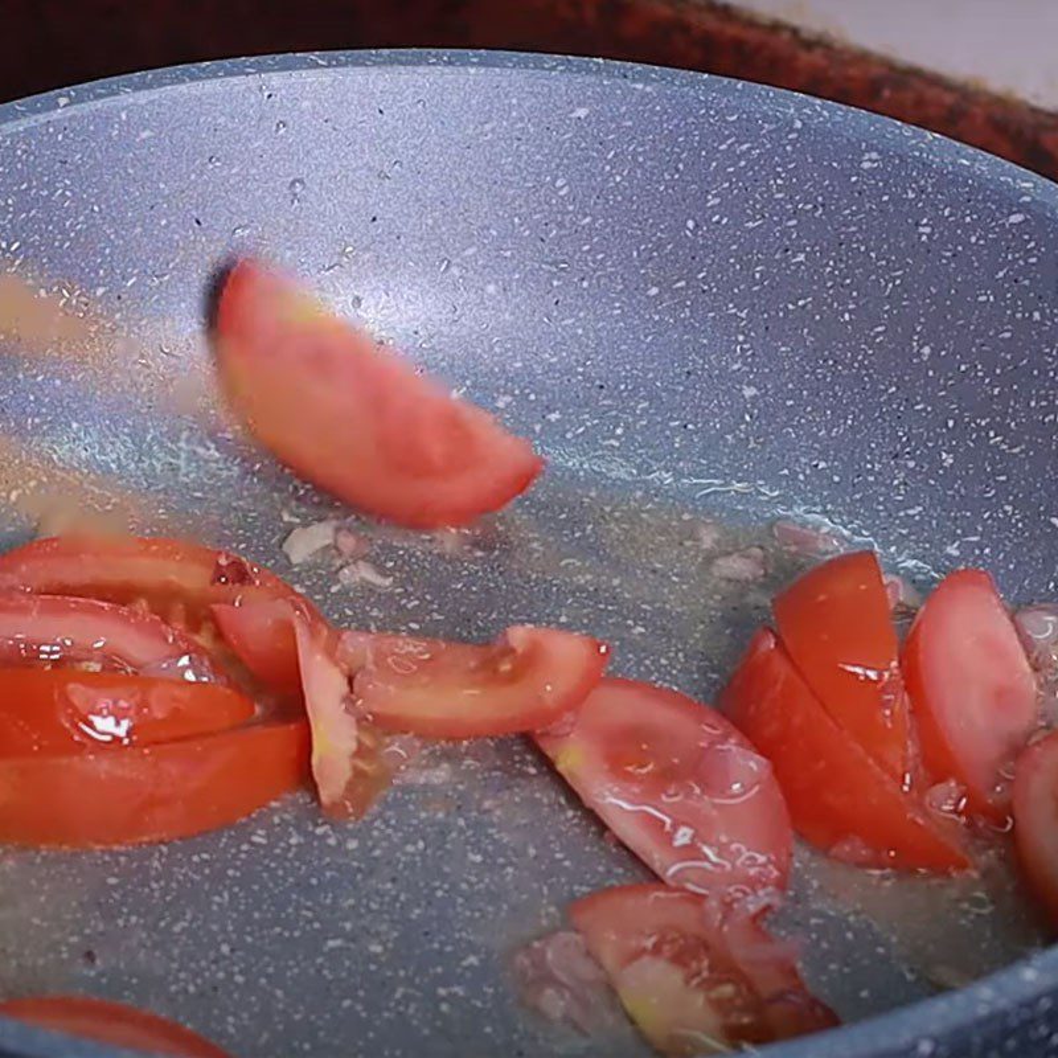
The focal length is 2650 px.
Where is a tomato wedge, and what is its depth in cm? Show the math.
Pixel: (357, 411)
Endpoints: (217, 314), (500, 507)
Span in pixels = sqrt((500 - 217)**2 + (507 - 314)**2) = 343 px
Physical span ~ 5.5 cm
Distance = focal length * physical span / span in pixels = 2650 * 5.5 / 343 = 42.5 cm
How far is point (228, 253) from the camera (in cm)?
43.6
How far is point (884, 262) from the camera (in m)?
0.42
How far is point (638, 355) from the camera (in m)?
0.44
